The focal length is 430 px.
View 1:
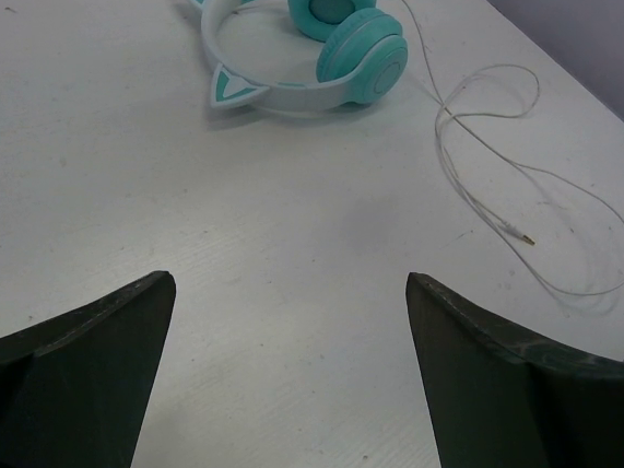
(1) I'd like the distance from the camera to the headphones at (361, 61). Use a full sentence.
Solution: Seen from the camera, the headphones at (361, 61) lie at a depth of 14.6 in.
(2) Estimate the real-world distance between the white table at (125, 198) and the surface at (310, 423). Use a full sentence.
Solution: The straight-line distance between the white table at (125, 198) and the surface at (310, 423) is 7.9 in.
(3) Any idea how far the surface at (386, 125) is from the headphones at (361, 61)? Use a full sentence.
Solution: The distance from the surface at (386, 125) to the headphones at (361, 61) is 2.9 in.
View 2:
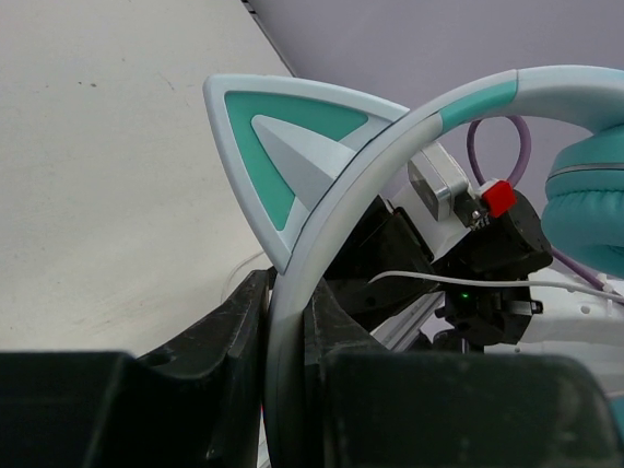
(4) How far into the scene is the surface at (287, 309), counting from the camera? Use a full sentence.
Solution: The camera is separated from the surface at (287, 309) by 4.2 in.
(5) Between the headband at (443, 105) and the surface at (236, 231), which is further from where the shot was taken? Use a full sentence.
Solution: Between the headband at (443, 105) and the surface at (236, 231), the one that lies farther from the camera is the surface at (236, 231).
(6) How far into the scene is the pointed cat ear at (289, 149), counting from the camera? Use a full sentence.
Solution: Judging by eye, the pointed cat ear at (289, 149) is 4.3 in from the camera.
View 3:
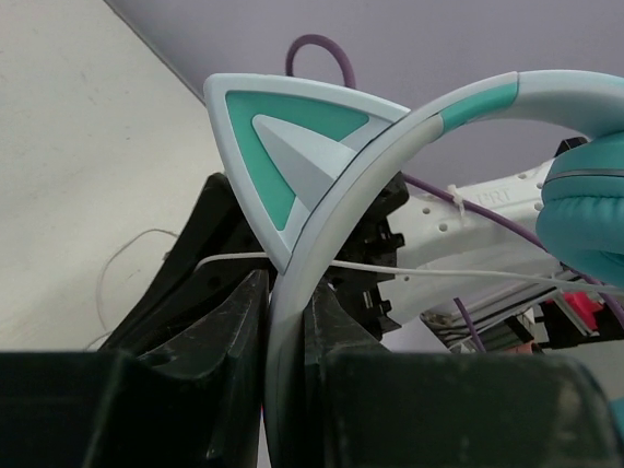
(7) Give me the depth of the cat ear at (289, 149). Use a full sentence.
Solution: The z-distance from the camera to the cat ear at (289, 149) is 4.3 in.
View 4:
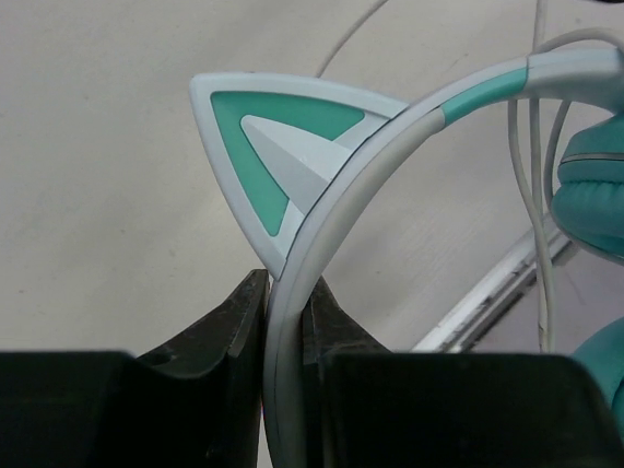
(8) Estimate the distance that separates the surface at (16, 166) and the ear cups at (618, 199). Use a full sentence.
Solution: Measured in 3D, the distance from the surface at (16, 166) to the ear cups at (618, 199) is 15.9 in.
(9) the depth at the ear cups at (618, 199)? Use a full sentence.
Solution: The camera depth at the ear cups at (618, 199) is 4.6 in.
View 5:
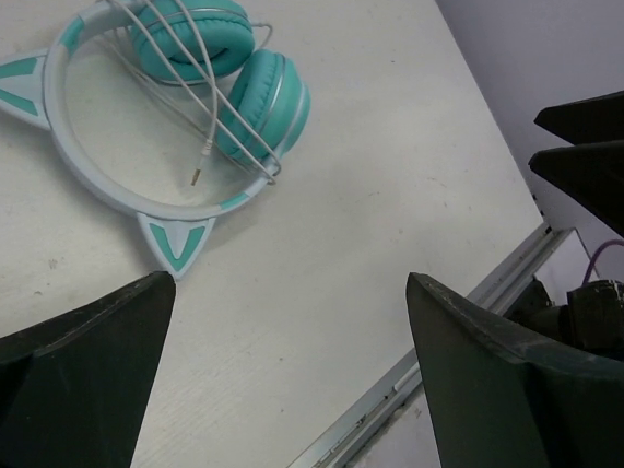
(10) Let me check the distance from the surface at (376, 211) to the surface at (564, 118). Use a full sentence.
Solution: The surface at (376, 211) and the surface at (564, 118) sit about 7.4 in from each other.
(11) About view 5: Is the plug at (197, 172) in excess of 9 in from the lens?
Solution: yes
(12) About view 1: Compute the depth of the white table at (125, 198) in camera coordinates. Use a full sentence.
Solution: The white table at (125, 198) appears at a camera distance of 12.1 in.
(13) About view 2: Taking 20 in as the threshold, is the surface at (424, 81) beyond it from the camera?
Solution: yes
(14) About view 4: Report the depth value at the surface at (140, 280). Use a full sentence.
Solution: In camera coordinates, the surface at (140, 280) has a depth of 14.0 in.
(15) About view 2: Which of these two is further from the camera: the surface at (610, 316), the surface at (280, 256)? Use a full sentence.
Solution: Of the surface at (610, 316) and the surface at (280, 256), the one farther from the camera is the surface at (610, 316).
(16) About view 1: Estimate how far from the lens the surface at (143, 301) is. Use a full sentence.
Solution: Seen from the camera, the surface at (143, 301) lies at a depth of 4.9 in.
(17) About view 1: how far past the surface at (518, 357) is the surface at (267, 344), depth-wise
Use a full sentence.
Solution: Measured from the camera, the surface at (267, 344) sits behind the surface at (518, 357) by 8.1 in.
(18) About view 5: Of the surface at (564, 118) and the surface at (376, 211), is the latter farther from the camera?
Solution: yes
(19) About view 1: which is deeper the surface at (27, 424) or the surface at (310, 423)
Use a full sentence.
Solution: Between the surface at (27, 424) and the surface at (310, 423), the one lying at greater depth is the surface at (310, 423).
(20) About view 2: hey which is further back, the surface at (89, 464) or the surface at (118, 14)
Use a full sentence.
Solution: Depth comparison of the surface at (89, 464) and the surface at (118, 14): the farther is the surface at (118, 14).
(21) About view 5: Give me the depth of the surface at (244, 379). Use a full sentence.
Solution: The distance from the camera to the surface at (244, 379) is 12.4 in.
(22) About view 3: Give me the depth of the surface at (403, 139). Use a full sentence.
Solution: The depth of the surface at (403, 139) is 4.3 in.
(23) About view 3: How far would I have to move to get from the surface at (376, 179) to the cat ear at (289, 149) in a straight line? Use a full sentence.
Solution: The estimated distance from the cat ear at (289, 149) to the surface at (376, 179) is 0.9 in.
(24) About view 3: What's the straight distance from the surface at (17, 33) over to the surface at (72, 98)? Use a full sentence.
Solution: The actual distance between the surface at (17, 33) and the surface at (72, 98) is close to 4.3 in.
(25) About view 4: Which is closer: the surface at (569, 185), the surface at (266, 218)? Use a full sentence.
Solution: In the depth comparison of the surface at (569, 185) and the surface at (266, 218), the closer one is the surface at (266, 218).
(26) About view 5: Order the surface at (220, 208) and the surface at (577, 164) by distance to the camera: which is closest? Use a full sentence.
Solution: Of the surface at (220, 208) and the surface at (577, 164), nearest the camera position is the surface at (577, 164).
